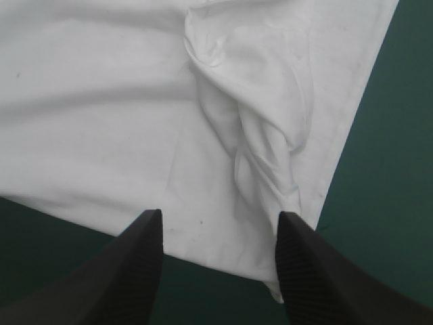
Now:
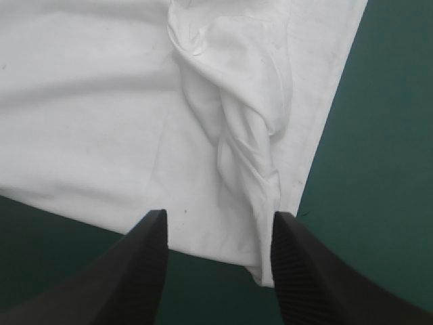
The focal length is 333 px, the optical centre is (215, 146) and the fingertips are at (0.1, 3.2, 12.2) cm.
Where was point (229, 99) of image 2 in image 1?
[247, 112]
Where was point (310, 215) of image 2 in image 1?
[330, 228]
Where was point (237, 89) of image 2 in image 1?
[255, 102]
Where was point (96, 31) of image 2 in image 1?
[110, 39]
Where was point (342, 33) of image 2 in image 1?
[367, 42]
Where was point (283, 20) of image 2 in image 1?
[304, 29]
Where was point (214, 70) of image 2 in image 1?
[231, 83]
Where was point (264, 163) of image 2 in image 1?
[283, 180]
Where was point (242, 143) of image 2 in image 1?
[261, 158]
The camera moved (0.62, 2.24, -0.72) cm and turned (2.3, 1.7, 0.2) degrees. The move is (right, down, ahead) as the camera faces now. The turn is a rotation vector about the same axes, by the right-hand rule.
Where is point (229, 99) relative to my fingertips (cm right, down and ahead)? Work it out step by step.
Match in image 1: (247, 112)
Lens distortion: small
Corrected for the turn = (247, 112) rotated by (-2.3, -1.7, -0.2) degrees = (237, 125)
Parallax in y = 125 - 99 = 26 px
Pixels from centre = 125 - 146 = -21 px
Depth = (focal length * move down - pixels from centre * move ahead) / parallax = (333 * 2.24 - (-21) * (-0.72)) / 26 = (745.92 - 15.12) / 26 = 730.8 / 26 = 28.1 cm
Right of the camera = (x - centre x) * depth / focal length = (229 - 215) * 28.1 / 333 = 1.2 cm
Down from the camera = (y - centre y) * depth / focal length = (99 - 146) * 28.1 / 333 = -4.0 cm
Offset = (right, down, depth) - fingertips = (1.2, -4.0, 28.1) - (0.1, 3.2, 12.2) = (1.1, -7.2, 15.9) cm
Would the fingertips close on that exact spot? no
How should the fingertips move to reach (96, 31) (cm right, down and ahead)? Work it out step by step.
Match in image 1: (110, 39)
Lens distortion: small
Corrected for the turn = (110, 39) rotated by (-2.3, -1.7, -0.2) degrees = (100, 53)
Parallax in y = 53 - 31 = 22 px
Pixels from centre = 53 - 146 = -93 px
Depth = (focal length * move down - pixels from centre * move ahead) / parallax = (333 * 2.24 - (-93) * (-0.72)) / 22 = (745.92 - 66.96) / 22 = 678.96 / 22 = 30.9 cm
Right of the camera ~ -10.9 cm
Down from the camera ~ -10.6 cm
Offset = (right, down, depth) - fingertips = (-10.9, -10.6, 30.9) - (0.1, 3.2, 12.2) = (-11.0, -13.8, 18.7) cm
Would the fingertips close on that exact spot? no
